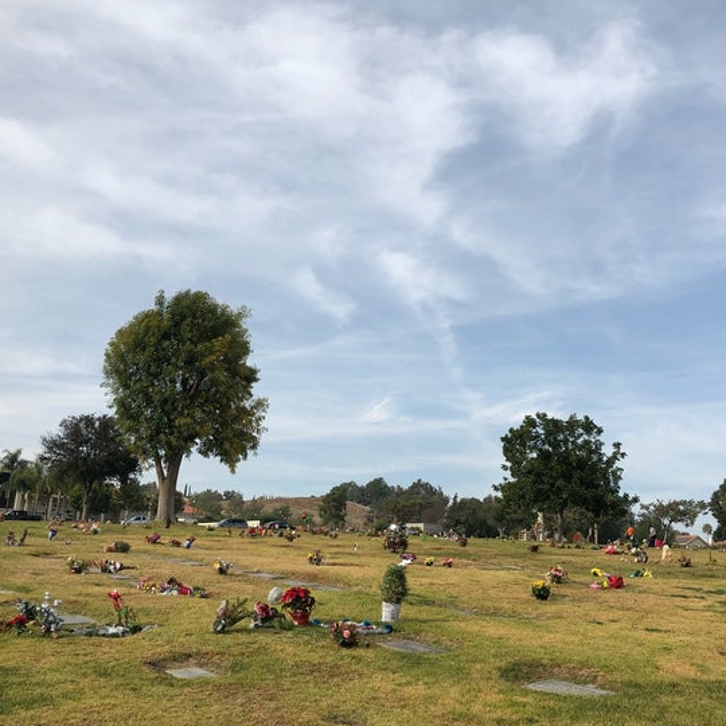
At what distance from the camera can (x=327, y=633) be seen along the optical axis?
440 inches

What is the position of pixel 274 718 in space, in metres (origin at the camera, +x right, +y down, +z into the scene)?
(-0.80, 3.25, 6.93)

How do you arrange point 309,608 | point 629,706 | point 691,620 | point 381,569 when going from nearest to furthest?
point 629,706, point 309,608, point 691,620, point 381,569

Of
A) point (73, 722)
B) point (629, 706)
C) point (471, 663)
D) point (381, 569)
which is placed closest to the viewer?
point (73, 722)

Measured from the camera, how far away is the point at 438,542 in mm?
38892

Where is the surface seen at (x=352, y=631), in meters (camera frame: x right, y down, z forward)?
(-0.14, 3.70, 10.45)

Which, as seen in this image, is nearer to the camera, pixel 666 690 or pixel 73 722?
pixel 73 722

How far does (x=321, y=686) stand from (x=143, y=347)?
4421 centimetres

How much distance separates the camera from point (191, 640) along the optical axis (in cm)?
1020

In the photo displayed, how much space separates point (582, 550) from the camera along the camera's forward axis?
38.4 meters

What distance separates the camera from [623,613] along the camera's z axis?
612 inches

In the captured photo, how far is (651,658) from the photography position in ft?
35.0

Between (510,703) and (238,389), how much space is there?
4452cm

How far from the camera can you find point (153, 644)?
9.87 meters

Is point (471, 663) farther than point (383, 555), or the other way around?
point (383, 555)

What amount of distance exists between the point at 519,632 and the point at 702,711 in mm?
4488

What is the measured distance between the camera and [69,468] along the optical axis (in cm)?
6543

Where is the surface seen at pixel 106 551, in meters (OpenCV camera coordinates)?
(-8.74, 6.45, 25.90)

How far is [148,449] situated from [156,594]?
114ft

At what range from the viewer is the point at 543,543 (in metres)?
43.7

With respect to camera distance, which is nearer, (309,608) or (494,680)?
(494,680)

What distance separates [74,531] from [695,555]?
3082 centimetres

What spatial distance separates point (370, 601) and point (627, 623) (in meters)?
4.88
